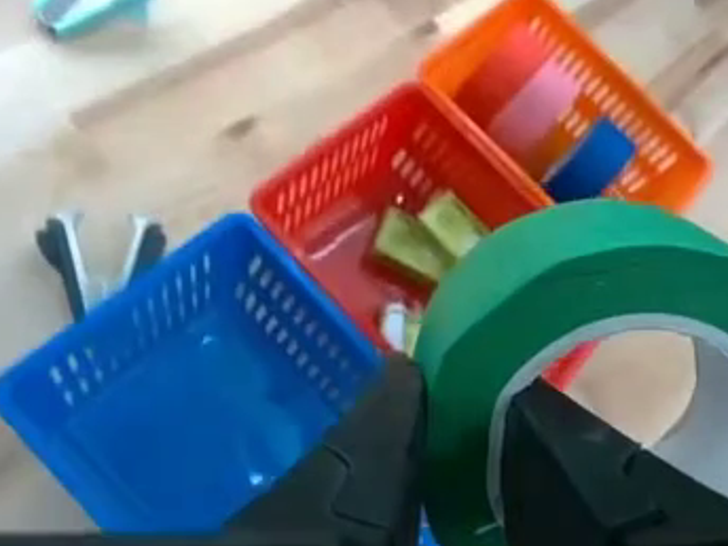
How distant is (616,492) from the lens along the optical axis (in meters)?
0.06

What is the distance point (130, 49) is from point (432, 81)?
0.17m

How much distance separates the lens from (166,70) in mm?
386

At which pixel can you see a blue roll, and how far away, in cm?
[591, 155], 37.5 cm

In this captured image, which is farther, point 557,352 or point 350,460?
point 557,352

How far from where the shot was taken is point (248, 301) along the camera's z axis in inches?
13.42

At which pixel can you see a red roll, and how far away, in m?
(504, 70), 0.389 m

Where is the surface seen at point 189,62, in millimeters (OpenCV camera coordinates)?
(-99, -119, 392)

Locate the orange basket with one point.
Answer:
(644, 138)

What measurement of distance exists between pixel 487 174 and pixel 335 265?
9.6 centimetres

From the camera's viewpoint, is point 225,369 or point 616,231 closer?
point 616,231

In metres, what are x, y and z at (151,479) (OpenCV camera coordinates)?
(-0.096, 0.093, 0.313)

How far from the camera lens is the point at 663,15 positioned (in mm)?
579

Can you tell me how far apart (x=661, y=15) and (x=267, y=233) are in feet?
1.48

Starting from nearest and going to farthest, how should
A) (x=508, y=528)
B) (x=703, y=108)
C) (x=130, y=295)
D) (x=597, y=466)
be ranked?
(x=597, y=466)
(x=508, y=528)
(x=130, y=295)
(x=703, y=108)

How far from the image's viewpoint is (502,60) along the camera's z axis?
39.0cm

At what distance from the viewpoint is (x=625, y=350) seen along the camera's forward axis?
17.09 inches

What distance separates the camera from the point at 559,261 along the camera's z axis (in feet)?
0.29

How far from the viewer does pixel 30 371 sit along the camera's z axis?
0.26 meters

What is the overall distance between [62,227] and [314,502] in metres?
0.29
